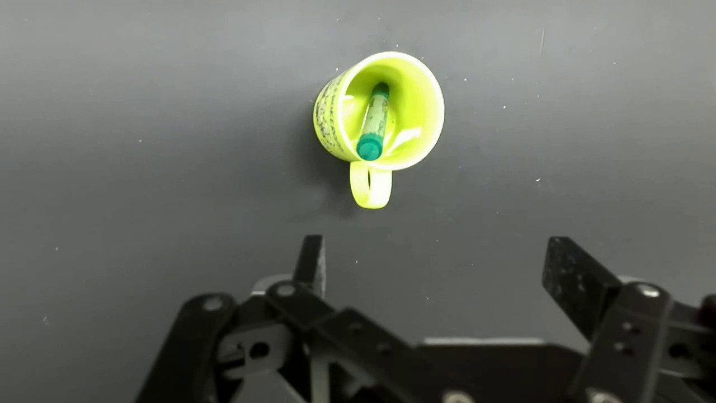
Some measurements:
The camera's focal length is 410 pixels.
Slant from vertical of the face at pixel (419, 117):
0 degrees
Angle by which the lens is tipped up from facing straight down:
20 degrees
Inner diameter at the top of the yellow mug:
8.0 cm
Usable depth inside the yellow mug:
9.2 cm
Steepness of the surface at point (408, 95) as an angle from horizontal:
88 degrees
